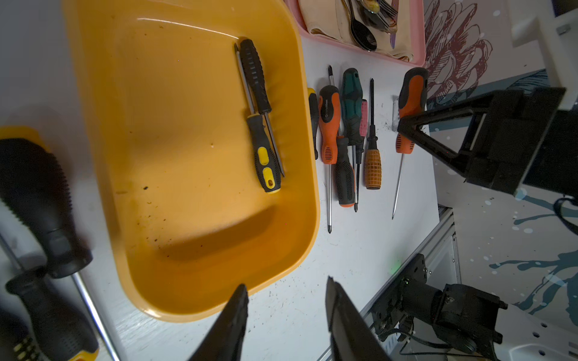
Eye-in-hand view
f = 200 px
(1) What's the planar correction from the current tool axis to the yellow box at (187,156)? Round it.
Solution: About 10 cm left and 2 cm up.
(2) Along the line the hand is pointing, how far ahead of the fingertips does the yellow box lie? Round it.
Solution: That'd be 12 cm.
